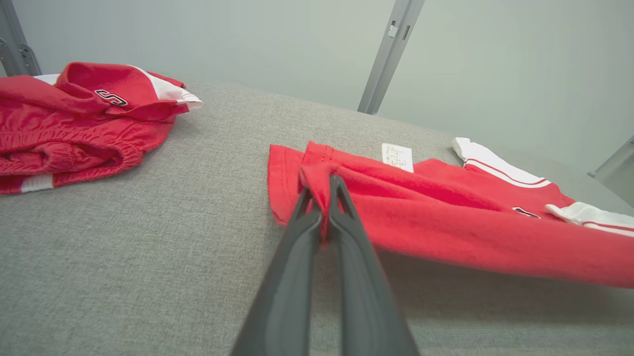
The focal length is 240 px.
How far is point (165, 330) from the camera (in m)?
0.13
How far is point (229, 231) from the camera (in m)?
0.18
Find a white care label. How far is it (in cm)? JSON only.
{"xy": [397, 154], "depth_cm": 31.6}
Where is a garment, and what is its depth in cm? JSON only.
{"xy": [89, 115], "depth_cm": 19.7}
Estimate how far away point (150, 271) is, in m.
0.15
